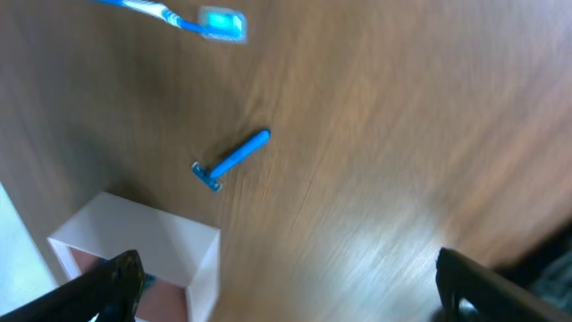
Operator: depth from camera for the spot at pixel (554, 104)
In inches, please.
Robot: Its depth is about 8.7 inches.
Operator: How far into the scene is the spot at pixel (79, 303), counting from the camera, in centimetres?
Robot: Around 7.0 centimetres.
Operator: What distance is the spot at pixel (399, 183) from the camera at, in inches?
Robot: 11.6 inches from the camera.
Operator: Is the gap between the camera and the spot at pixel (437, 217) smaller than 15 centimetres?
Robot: no
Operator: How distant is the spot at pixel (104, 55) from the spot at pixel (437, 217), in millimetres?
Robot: 391 millimetres or so.
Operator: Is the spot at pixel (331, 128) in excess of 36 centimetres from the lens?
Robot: no
